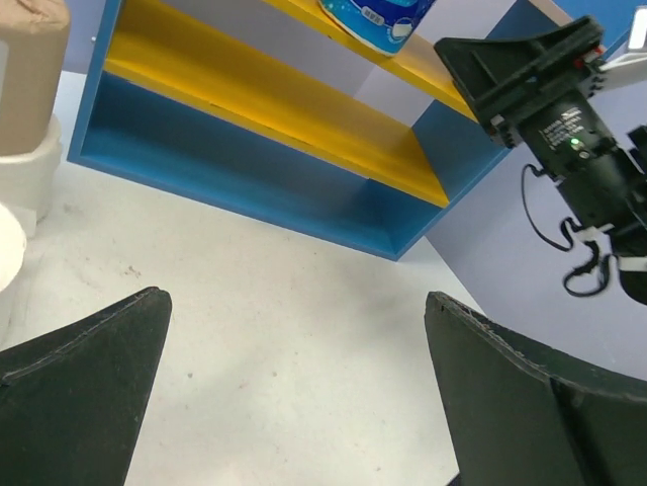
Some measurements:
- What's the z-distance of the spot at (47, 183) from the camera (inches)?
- 15.6 in or so.
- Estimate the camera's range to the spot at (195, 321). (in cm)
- Estimated at 46.0 cm.
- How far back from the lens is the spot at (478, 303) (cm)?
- The camera is 86.2 cm from the spot at (478, 303).
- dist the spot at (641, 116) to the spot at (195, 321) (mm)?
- Roughly 700 mm.
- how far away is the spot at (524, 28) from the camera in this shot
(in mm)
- It's 630 mm away.
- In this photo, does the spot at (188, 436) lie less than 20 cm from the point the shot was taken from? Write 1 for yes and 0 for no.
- 0
